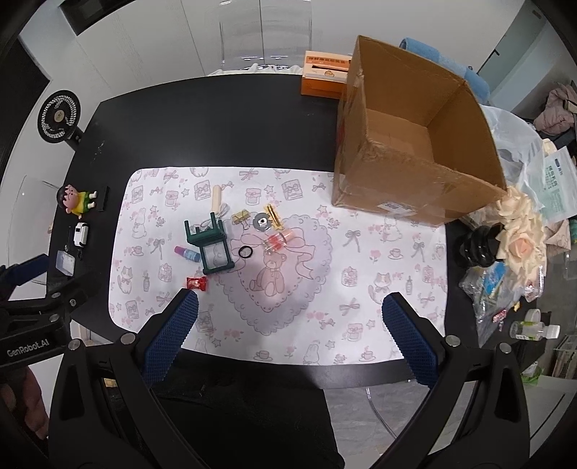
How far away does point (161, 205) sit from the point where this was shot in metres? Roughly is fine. 0.44 metres
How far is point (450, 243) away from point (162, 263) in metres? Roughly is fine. 0.65 metres
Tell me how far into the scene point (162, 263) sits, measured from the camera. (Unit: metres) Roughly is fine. 0.41 metres
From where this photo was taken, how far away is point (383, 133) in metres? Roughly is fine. 0.47 metres
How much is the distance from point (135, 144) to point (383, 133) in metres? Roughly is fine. 0.66 metres
